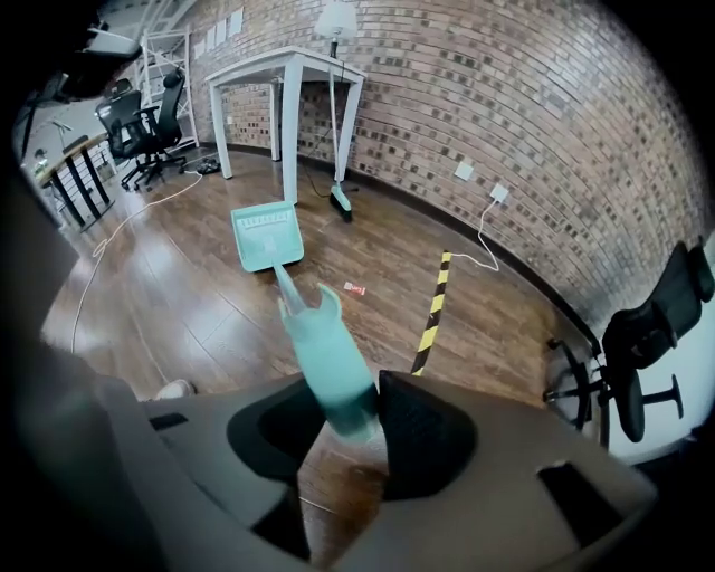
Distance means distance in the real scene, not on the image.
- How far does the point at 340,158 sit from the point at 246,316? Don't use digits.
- one thousand one hundred twenty-four millimetres
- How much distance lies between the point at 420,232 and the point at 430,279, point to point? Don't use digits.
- three hundred fifty-one millimetres
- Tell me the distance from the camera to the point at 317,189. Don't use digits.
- one thousand one millimetres
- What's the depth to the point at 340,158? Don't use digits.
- nine hundred ninety-one millimetres
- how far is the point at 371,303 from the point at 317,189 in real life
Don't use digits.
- eight hundred fifty-nine millimetres
